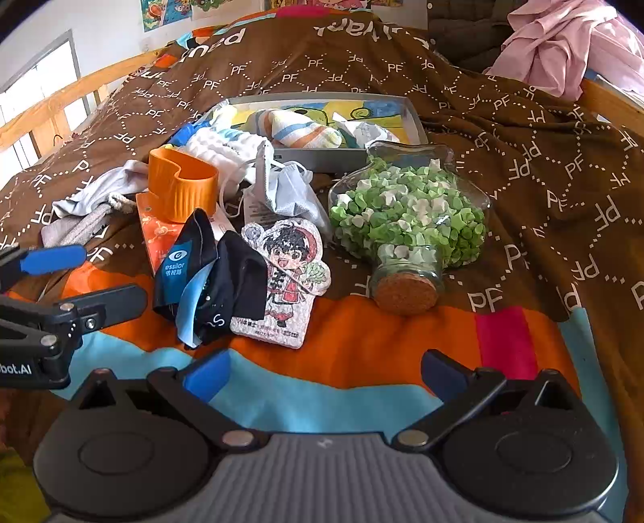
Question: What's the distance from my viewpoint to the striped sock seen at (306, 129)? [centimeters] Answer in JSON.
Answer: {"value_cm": 32.7}

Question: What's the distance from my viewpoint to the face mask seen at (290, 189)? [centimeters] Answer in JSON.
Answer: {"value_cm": 22.0}

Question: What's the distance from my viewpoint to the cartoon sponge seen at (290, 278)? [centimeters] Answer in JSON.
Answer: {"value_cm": 21.1}

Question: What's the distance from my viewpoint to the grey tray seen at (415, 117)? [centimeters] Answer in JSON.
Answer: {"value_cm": 39.6}

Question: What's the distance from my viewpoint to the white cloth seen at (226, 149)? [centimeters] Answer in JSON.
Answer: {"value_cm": 27.9}

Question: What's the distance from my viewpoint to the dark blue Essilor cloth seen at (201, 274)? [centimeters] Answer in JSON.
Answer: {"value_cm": 17.5}

